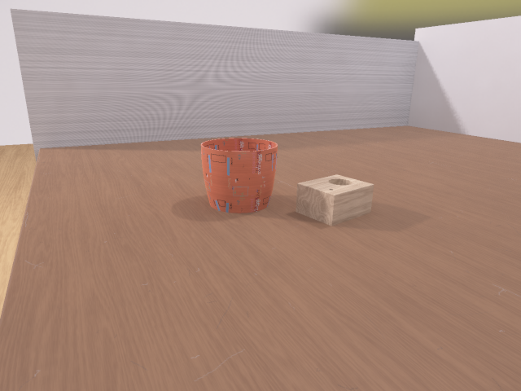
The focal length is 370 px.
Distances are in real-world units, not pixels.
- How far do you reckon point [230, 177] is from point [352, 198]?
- 13.8 cm
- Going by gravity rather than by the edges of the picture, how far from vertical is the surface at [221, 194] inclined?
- 10 degrees
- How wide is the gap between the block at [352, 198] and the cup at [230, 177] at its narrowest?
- 3.1 cm
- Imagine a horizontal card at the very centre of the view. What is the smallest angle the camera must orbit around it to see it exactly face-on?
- 72 degrees
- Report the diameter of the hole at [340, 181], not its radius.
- 2.8 cm
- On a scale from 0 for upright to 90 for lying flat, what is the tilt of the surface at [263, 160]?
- 2 degrees
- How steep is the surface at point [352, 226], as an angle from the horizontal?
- 0 degrees
